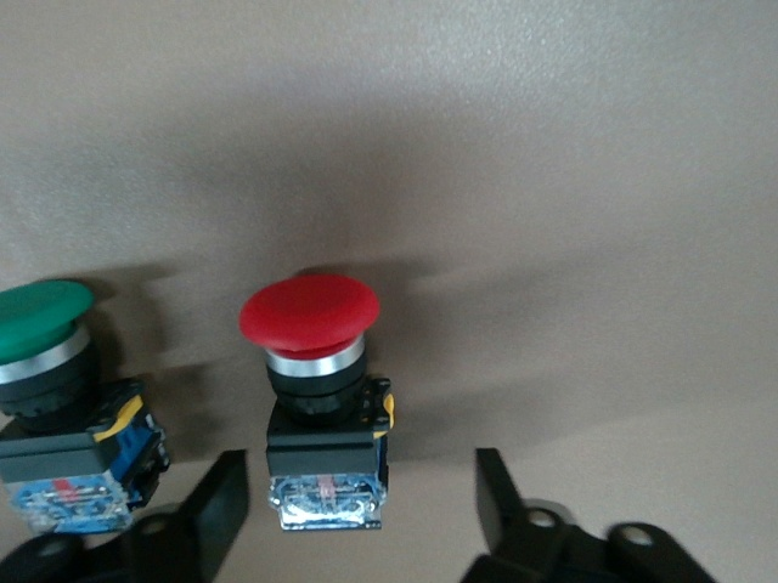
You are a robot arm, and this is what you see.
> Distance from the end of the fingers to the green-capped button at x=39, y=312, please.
109 millimetres.
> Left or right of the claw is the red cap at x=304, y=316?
Left.
